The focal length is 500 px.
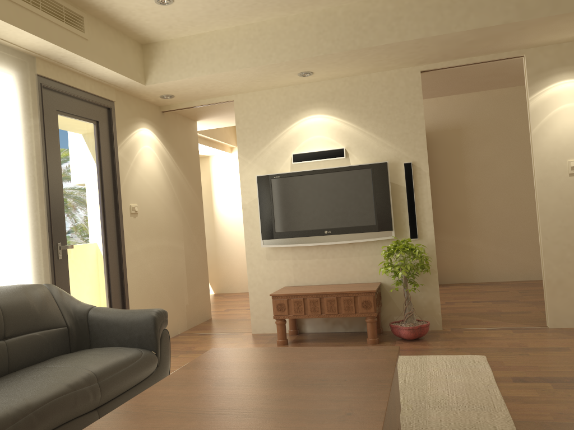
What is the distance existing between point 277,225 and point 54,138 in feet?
7.35

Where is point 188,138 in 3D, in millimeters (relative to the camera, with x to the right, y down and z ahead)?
(-1246, -969, 6297)

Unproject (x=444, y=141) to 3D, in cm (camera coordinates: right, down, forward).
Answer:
(250, -116, 792)

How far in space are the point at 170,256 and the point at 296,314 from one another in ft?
5.76

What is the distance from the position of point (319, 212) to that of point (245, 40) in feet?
5.89

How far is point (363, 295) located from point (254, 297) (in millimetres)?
1352

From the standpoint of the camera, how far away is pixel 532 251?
24.9 ft

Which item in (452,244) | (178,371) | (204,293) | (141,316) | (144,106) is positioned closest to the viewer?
(178,371)

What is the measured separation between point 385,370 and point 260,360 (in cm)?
64

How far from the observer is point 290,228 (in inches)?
202

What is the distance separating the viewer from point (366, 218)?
4.91 meters

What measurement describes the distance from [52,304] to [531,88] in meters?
4.41

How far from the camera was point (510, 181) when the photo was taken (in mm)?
7657

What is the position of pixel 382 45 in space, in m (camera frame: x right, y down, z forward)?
(0.81, -1.44, 4.22)

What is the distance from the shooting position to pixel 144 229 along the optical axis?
5154 mm

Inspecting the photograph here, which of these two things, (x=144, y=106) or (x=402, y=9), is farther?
(x=144, y=106)

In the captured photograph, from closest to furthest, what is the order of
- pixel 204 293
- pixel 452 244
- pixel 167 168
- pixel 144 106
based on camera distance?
pixel 144 106 < pixel 167 168 < pixel 204 293 < pixel 452 244

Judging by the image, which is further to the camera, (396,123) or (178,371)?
(396,123)

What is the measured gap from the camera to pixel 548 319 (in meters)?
4.59

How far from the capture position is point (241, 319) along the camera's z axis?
622 centimetres

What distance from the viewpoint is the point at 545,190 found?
15.0ft

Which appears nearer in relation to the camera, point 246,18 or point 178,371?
point 178,371

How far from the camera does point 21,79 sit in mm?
3677
